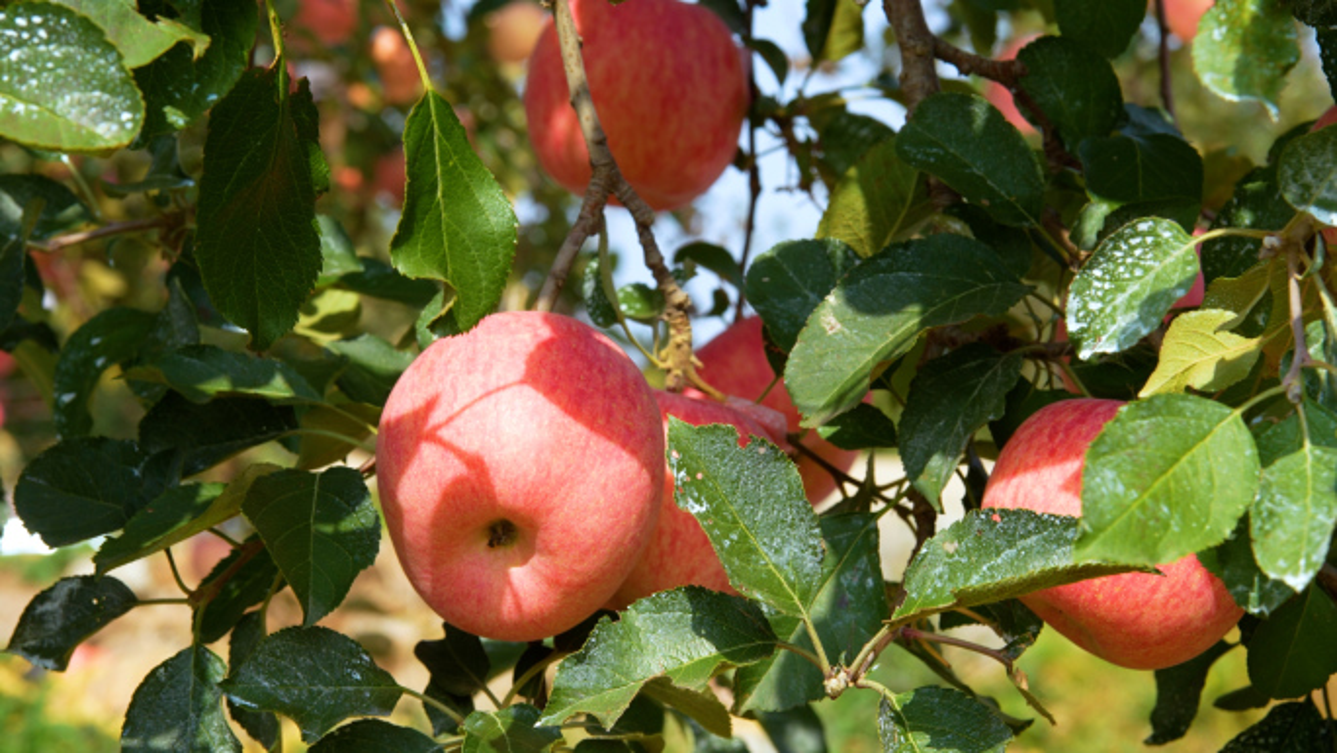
Q: How far does the camera sit from the green leaf at pixel [260, 206], in metres? Just the number.
A: 0.428
Q: How far does pixel [956, 270] lie from the point of view of this shot, in metres? Just the number.
A: 0.455
Q: Range to the ripe apple at pixel [520, 472], in metres? Just the number.
A: 0.423
